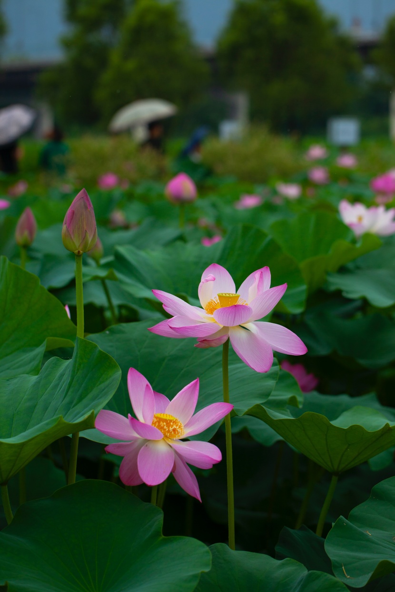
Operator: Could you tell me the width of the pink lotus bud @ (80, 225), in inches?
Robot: 1.8in
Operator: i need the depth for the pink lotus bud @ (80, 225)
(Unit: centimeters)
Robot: 124.4cm
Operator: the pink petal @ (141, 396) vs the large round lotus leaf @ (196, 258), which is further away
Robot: the large round lotus leaf
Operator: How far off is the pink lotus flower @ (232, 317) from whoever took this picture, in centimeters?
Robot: 110.8cm
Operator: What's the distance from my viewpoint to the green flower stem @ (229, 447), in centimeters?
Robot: 119.1cm
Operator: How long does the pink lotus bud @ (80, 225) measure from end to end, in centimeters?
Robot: 9.2cm
